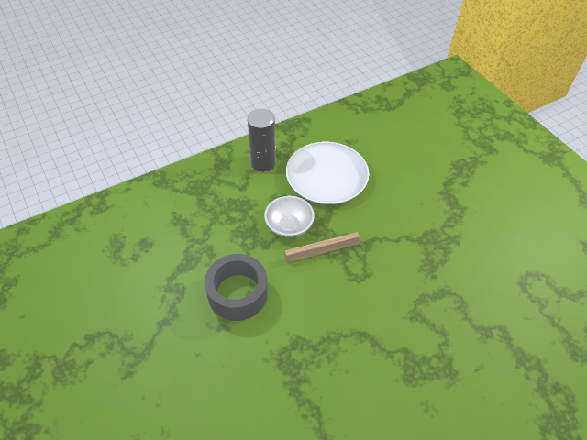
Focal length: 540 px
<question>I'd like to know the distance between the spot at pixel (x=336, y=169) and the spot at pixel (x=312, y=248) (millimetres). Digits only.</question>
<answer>224</answer>
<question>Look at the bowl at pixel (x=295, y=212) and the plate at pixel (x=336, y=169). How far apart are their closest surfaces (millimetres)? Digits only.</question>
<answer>13</answer>
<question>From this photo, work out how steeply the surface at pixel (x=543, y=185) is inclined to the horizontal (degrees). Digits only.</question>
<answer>0</answer>
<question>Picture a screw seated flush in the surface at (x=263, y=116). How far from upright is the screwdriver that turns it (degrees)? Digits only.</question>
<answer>0</answer>
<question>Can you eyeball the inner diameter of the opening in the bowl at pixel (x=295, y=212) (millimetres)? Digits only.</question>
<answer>86</answer>
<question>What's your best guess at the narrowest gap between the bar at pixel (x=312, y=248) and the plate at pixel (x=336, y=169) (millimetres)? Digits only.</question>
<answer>79</answer>
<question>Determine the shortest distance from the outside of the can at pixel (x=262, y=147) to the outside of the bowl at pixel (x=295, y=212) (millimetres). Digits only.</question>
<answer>92</answer>
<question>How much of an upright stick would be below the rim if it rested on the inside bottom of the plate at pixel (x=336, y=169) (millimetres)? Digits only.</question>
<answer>17</answer>
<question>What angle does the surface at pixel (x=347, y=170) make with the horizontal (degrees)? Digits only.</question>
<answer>0</answer>
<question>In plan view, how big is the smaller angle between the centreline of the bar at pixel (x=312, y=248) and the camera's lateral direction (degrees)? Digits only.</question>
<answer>18</answer>
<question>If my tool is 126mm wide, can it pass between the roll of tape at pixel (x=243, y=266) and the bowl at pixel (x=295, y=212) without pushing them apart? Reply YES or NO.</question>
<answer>NO</answer>
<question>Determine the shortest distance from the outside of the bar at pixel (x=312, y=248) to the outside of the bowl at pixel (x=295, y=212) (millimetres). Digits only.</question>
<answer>26</answer>
